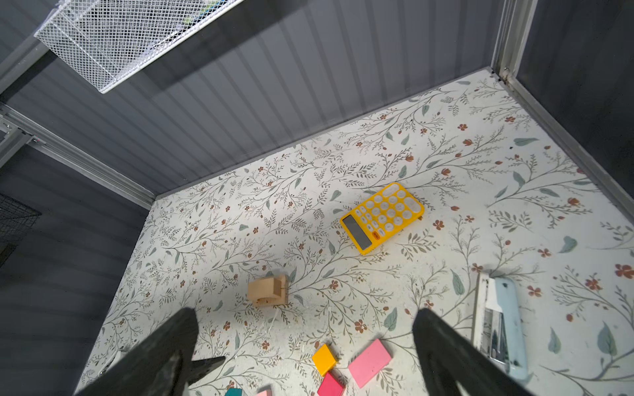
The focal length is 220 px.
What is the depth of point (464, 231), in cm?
36.2
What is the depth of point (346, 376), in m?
0.335
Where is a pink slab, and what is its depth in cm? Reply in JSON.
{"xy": [373, 359], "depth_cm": 31.9}
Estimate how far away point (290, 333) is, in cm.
40.0
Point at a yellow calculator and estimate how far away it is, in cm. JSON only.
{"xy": [390, 209], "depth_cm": 42.1}
